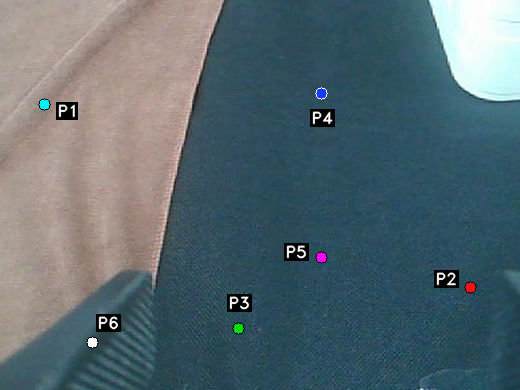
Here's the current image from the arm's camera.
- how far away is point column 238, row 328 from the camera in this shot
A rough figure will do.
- Its depth is about 15 in.
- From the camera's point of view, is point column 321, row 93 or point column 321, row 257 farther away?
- Point column 321, row 93 lies farther out.
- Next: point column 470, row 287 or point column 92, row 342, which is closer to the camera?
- The closer one is point column 92, row 342.
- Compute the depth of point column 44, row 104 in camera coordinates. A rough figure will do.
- The depth is 20 in.
